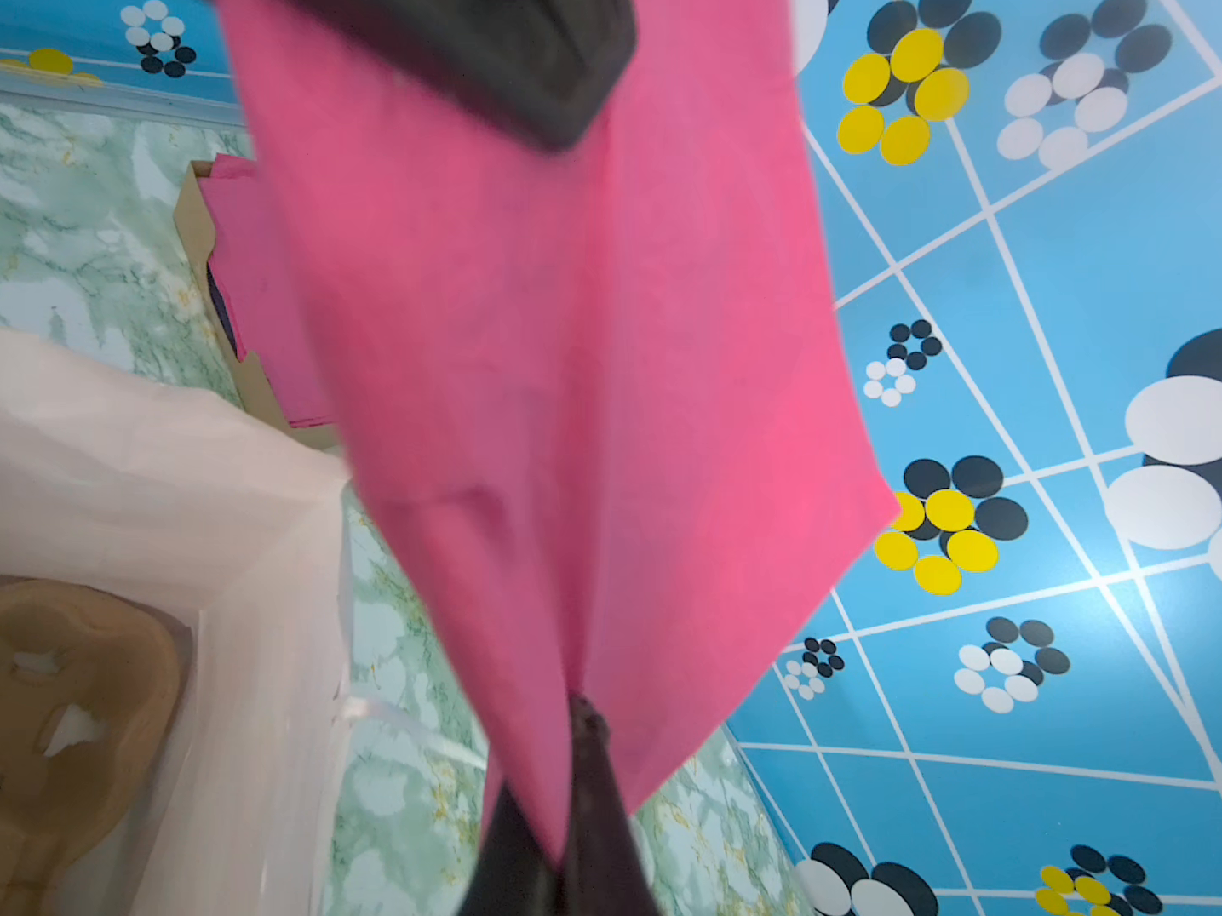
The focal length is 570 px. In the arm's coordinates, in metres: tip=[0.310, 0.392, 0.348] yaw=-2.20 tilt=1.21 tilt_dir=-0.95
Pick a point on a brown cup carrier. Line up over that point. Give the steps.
Brown cup carrier: at (11, 733)
Going straight down, the gripper lands at: (151, 809)
Gap right in the picture: about -0.066 m
Gap up in the picture: about 0.028 m
Picture right, in the arm's axes = (cos(yaw), sin(yaw)) = (cos(-2.20), sin(-2.20)) = (-0.589, -0.808)
Picture up, in the arm's axes = (-sin(yaw), cos(yaw)) = (0.808, -0.589)
Move = gap right * picture right + gap up * picture up = -0.066 * (-0.589, -0.808) + 0.028 * (0.808, -0.589) = (0.061, 0.037) m
Target = tip + move = (0.310, 0.392) + (0.061, 0.037) = (0.371, 0.429) m
Distance to move = sqrt(0.061^2 + 0.037^2) = 0.071 m
Already lined up (within 0.02 m)? 0.071 >= 0.02, so no
